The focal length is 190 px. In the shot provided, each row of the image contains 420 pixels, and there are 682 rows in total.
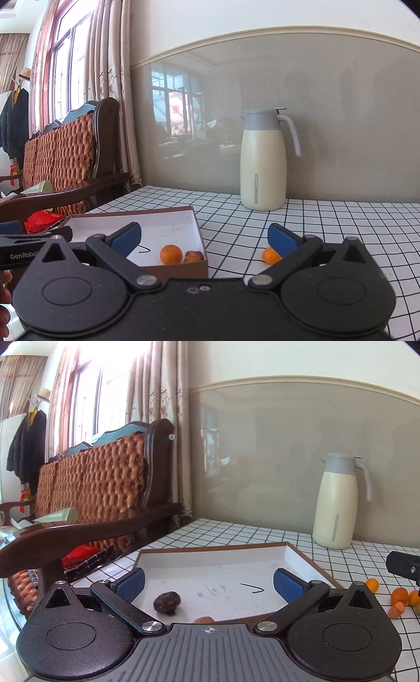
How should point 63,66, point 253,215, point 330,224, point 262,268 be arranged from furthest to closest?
point 63,66 > point 253,215 > point 330,224 > point 262,268

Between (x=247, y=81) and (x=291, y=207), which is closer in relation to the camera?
(x=291, y=207)

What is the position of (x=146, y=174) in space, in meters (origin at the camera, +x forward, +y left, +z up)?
(0.856, 0.265, 0.019)

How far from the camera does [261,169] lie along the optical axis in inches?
19.01

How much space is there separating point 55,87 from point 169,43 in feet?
5.64

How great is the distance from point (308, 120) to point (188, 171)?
47.1 centimetres

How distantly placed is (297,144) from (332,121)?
17.5 centimetres

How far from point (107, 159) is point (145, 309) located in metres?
0.82

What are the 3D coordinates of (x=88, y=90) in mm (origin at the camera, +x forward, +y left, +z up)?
(810, 605, 457)

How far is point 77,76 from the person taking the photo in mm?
1190

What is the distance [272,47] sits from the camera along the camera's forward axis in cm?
50.2

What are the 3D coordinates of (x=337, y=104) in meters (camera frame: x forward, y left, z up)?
(0.463, -0.397, 0.222)

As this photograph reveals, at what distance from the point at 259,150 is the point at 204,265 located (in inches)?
12.59

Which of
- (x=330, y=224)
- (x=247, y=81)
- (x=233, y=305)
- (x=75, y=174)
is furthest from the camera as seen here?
(x=75, y=174)

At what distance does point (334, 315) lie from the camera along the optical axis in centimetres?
3.5

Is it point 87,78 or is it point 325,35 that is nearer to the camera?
point 325,35

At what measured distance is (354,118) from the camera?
445 millimetres

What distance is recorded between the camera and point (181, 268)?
0.26m

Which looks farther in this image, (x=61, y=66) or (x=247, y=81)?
(x=61, y=66)

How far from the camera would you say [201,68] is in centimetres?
62.8

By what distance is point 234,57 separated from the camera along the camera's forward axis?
22.34 inches

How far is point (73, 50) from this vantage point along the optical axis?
1.15m

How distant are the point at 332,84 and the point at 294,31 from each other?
216mm
